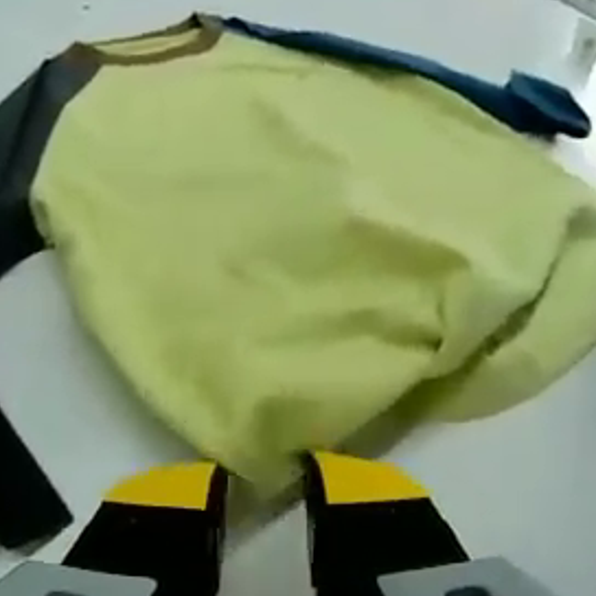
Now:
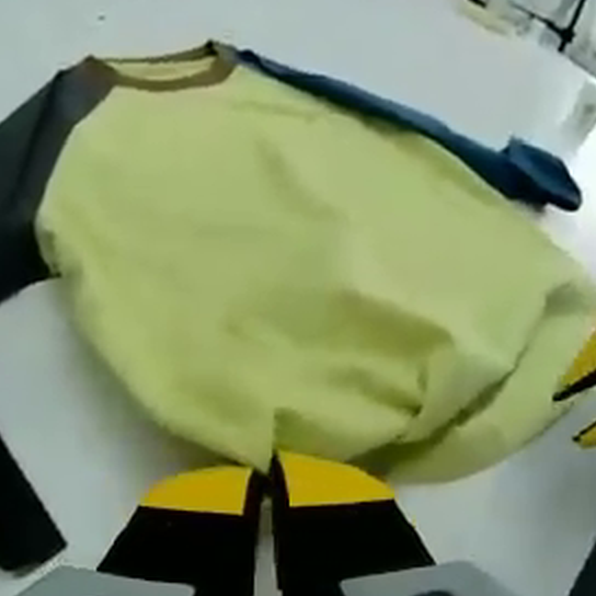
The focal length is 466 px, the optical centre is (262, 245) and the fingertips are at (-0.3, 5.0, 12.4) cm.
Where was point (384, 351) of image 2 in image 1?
[396, 278]
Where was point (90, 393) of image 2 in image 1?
[89, 355]
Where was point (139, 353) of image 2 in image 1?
[132, 313]
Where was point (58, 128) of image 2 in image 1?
[47, 110]
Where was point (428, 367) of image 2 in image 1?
[446, 294]
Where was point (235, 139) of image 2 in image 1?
[226, 101]
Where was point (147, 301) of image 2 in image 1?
[144, 260]
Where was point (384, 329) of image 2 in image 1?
[396, 254]
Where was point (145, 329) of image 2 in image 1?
[140, 289]
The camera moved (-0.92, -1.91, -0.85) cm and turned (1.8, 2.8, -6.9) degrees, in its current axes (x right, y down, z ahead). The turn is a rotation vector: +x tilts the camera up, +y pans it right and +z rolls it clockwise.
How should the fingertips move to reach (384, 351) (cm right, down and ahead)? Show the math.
In image 1: (396, 278)
Lens distortion: small
With the camera's turn undone = (396, 278) rotated by (-1.8, -2.8, 6.9) degrees = (366, 307)
Shift in y = 307 - 351 = -44 px
Pixels from centre = 307 - 245 = 62 px
Depth = (focal length * move down - pixels from centre * move ahead) / shift = (466 * (-1.91) - 62 * (-0.85)) / (-44) = (-890.06 - (-52.7)) / (-44) = -837.36 / (-44) = 19.0 cm
Right of the camera ≈ 5.2 cm
Down from the camera ≈ 4.5 cm
Offset = (right, down, depth) - fingertips = (5.2, 4.5, 19.0) - (-0.3, 5.0, 12.4) = (5.5, -0.5, 6.6) cm
Between the fingers? no
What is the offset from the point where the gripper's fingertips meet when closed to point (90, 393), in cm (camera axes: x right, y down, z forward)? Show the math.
In image 1: (89, 355)
Lens distortion: too large to triangulate
Estimated depth ≈ 16.2 cm
Right of the camera ≈ -6.5 cm
Down from the camera ≈ 5.6 cm
Offset = (right, down, depth) - fingertips = (-6.5, 5.6, 16.2) - (-0.3, 5.0, 12.4) = (-6.2, 0.6, 3.8) cm
Between the fingers? no
